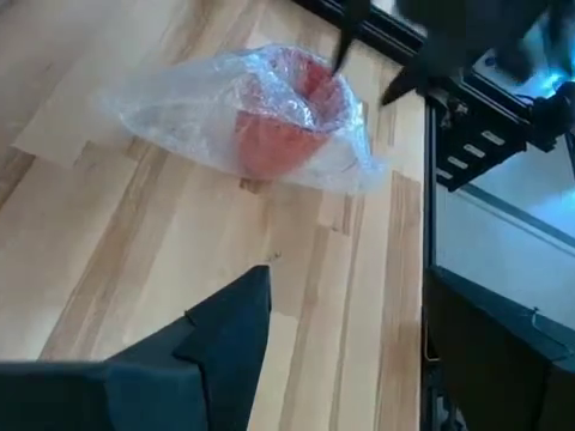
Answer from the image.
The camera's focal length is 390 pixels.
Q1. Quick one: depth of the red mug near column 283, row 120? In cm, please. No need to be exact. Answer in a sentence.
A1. The camera is separated from the red mug near column 283, row 120 by 30 cm.

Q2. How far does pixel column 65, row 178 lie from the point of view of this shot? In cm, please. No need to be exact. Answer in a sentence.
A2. Pixel column 65, row 178 has a depth from the camera of 32 cm.

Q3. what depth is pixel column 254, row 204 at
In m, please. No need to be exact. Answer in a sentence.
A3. Relative to the camera, pixel column 254, row 204 sits at a depth of 0.38 m.

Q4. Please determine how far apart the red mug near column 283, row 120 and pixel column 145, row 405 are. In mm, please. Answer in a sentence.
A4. The distance of the red mug near column 283, row 120 from pixel column 145, row 405 is about 278 mm.

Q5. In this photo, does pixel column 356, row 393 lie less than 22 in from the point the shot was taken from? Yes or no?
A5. yes

